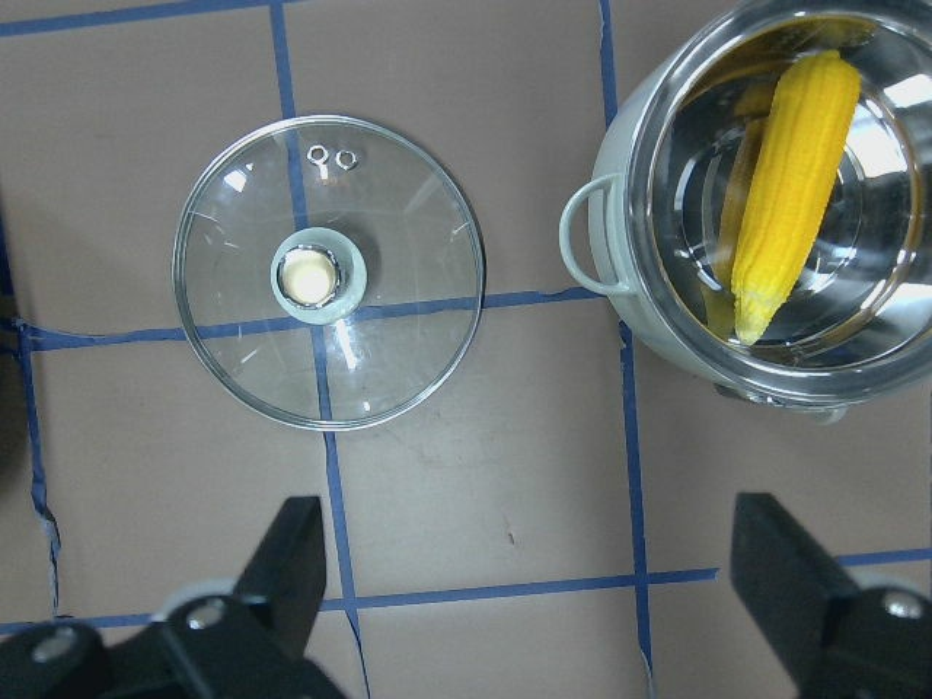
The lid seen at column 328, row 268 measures 239 mm across.
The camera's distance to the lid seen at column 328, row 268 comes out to 458 mm.
